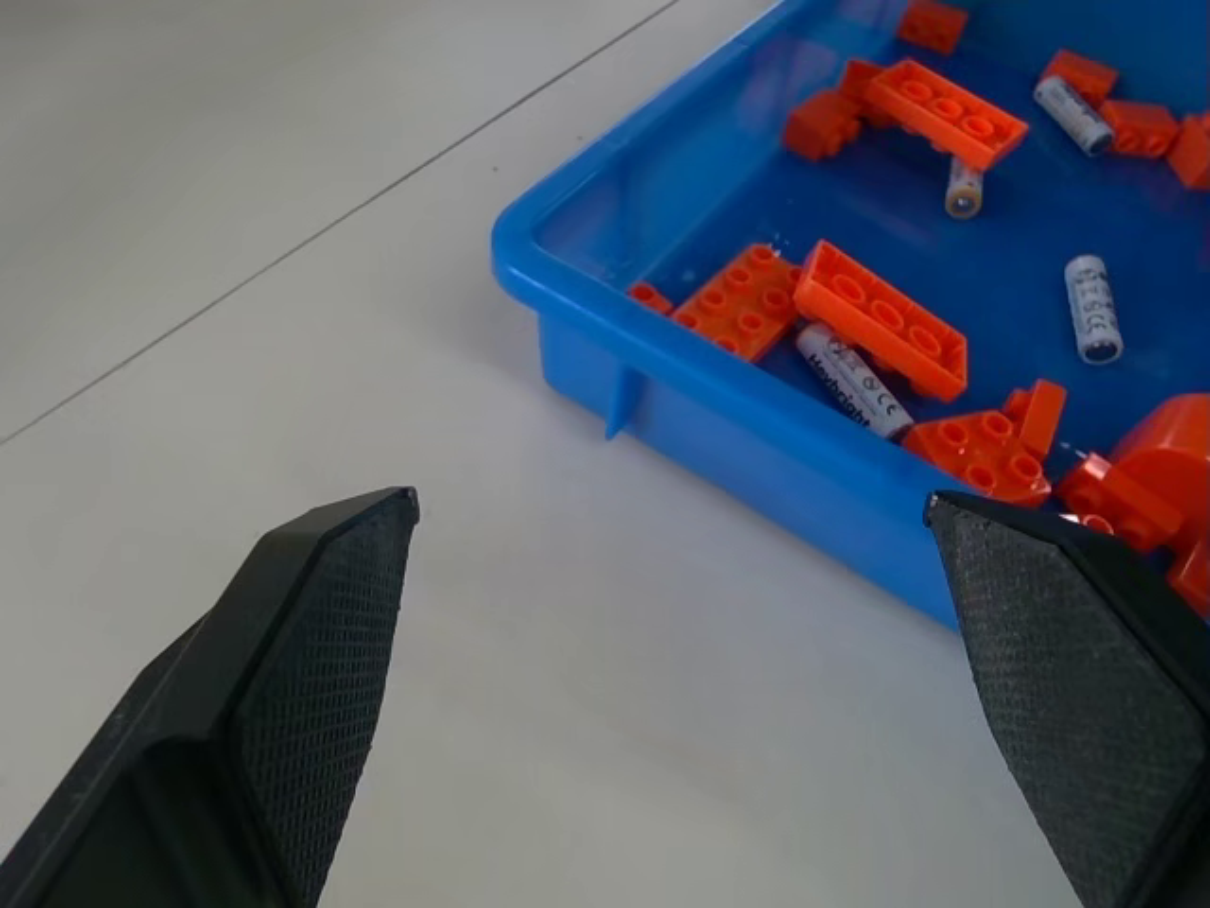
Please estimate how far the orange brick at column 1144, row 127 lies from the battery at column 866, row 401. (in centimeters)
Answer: Estimated: 22.7 cm.
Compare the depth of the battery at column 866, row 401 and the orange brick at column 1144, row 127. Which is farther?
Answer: The orange brick, by depth.
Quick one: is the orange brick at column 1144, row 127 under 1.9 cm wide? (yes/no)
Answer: no
